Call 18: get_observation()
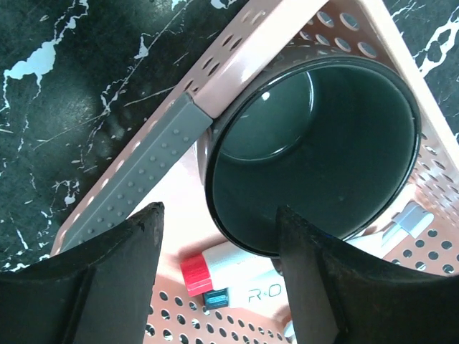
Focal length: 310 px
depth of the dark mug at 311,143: 191 millimetres.
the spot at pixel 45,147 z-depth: 175 millimetres.
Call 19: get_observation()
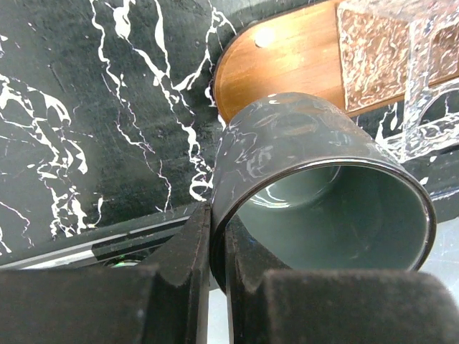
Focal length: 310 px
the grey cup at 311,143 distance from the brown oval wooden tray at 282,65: 145 millimetres.
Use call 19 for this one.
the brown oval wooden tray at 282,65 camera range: 243 millimetres.
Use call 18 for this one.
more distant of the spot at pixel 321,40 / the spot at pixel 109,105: The spot at pixel 109,105.
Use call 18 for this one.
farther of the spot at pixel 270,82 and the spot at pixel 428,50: The spot at pixel 428,50.
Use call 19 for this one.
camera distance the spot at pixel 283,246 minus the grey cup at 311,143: 59 millimetres.
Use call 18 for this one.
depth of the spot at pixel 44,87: 160 millimetres.
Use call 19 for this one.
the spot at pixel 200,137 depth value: 293 millimetres.
